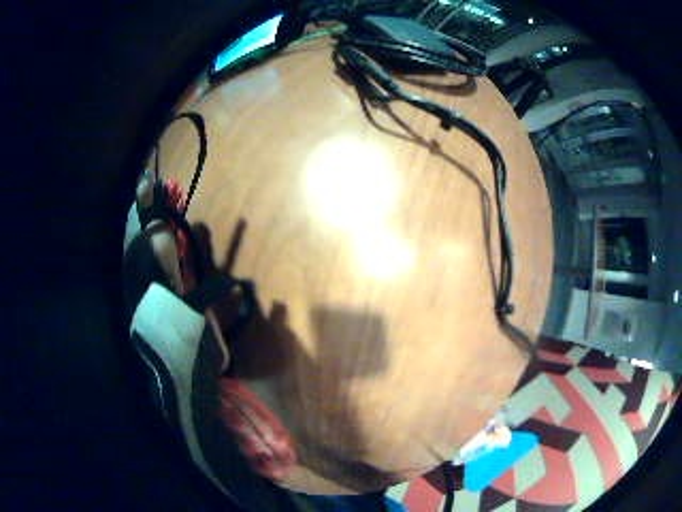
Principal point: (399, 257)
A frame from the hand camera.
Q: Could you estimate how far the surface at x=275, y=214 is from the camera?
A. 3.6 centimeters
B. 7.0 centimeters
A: B. 7.0 centimeters
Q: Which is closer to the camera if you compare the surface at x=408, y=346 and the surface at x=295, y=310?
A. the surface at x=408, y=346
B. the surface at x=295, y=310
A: B. the surface at x=295, y=310
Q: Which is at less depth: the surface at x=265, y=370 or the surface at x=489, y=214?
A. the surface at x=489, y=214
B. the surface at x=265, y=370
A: B. the surface at x=265, y=370
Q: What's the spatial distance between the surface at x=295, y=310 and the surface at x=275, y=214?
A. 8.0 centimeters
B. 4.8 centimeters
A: B. 4.8 centimeters
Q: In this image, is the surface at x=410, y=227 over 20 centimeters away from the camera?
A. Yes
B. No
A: B. No
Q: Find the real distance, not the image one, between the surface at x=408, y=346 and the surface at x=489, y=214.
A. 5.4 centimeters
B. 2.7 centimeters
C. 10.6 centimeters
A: C. 10.6 centimeters
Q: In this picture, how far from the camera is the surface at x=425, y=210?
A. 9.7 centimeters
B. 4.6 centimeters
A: A. 9.7 centimeters
